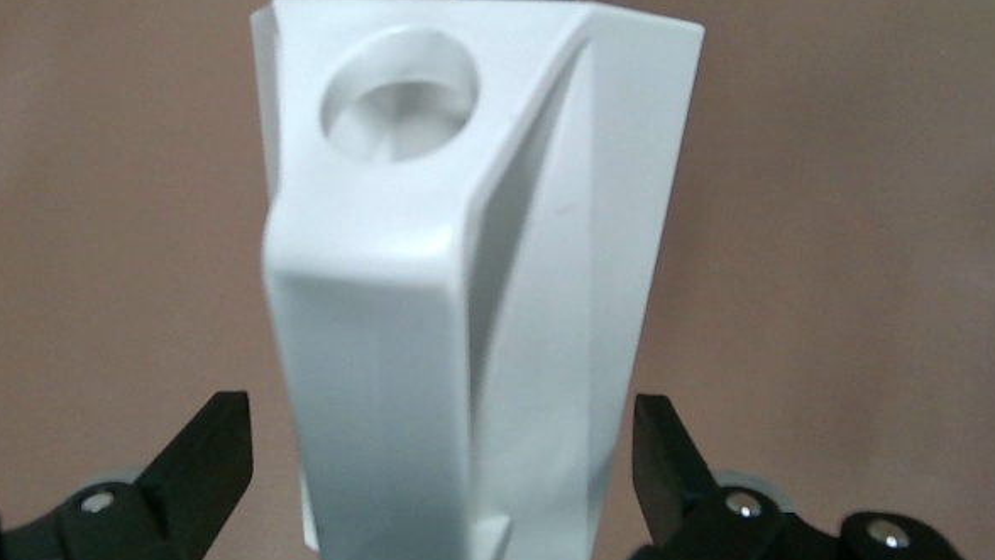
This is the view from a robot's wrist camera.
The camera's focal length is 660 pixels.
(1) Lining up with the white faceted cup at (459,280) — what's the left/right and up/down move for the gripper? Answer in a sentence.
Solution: Translate 0.7 centimeters right and 5.2 centimeters up.
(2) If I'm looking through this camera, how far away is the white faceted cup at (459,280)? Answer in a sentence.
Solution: That's 10.7 centimeters.
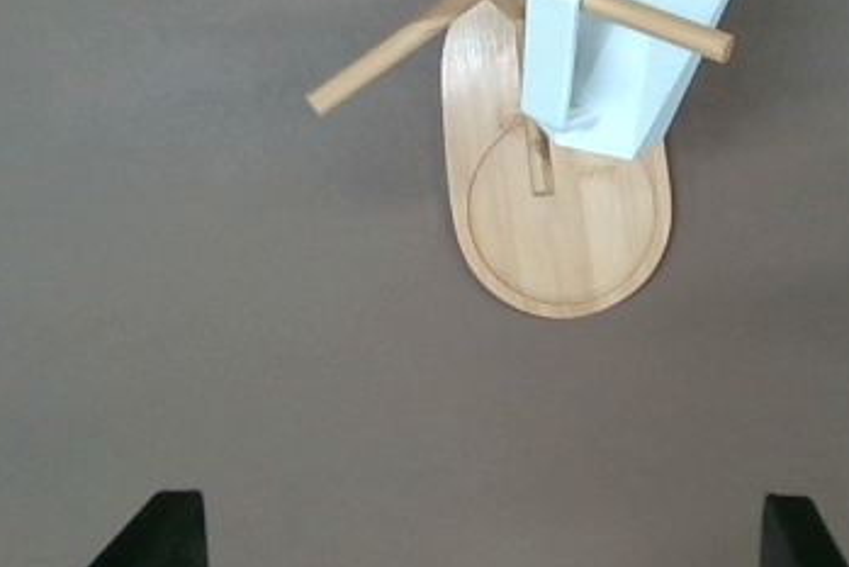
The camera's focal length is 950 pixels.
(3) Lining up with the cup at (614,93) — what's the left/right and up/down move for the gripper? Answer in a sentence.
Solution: Translate 3.8 centimeters right and 8.4 centimeters up.
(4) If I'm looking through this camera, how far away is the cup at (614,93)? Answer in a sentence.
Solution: That's 37.8 centimeters.
